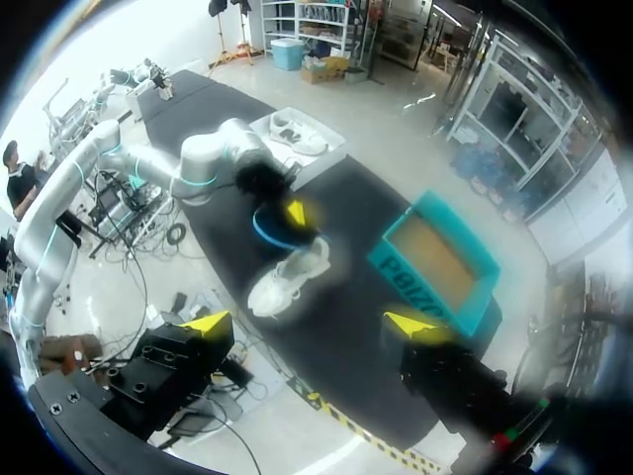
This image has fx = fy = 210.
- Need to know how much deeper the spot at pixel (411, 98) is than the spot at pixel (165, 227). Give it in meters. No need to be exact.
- About 1.1 m
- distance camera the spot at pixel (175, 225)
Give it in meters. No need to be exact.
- About 1.5 m
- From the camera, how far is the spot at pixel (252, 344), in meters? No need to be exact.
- About 1.1 m
